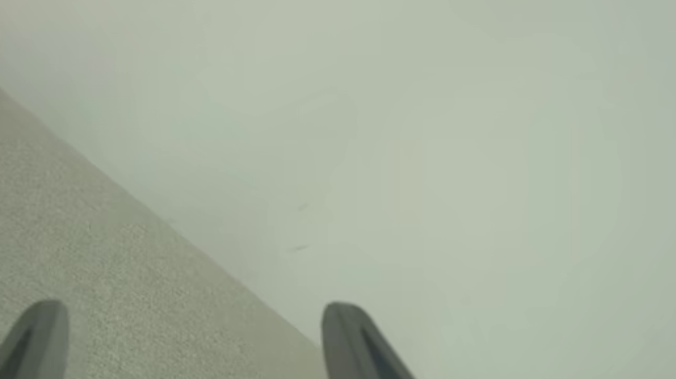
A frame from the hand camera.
Operator: In this photo, does the spot at pixel (163, 46) lie less than 100 cm from the point the shot was taken from?
Robot: yes
Operator: In this photo, does the spot at pixel (465, 113) lie less than 50 cm from the point the shot was taken from?
Robot: no
Operator: In this photo, does the spot at pixel (419, 274) lie less than 37 cm from the point the shot was taken from?
Robot: no
Operator: In this photo, does the spot at pixel (97, 114) lie less than 120 cm from the point the shot was taken from?
Robot: yes
